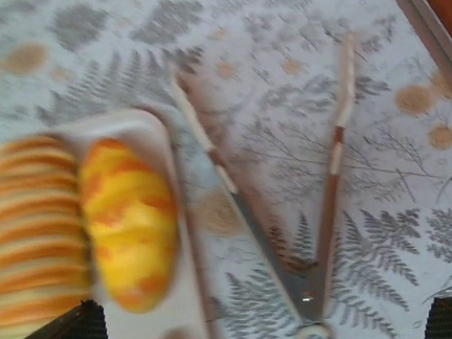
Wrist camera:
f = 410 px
Horizontal and vertical move so the jaws point at the tray at (177,321) in m?
=> left 0.055; down 0.125
How far does the hand need to go straight ahead to be even with the tray at (177,321) in m? Number only.
=> 0.122
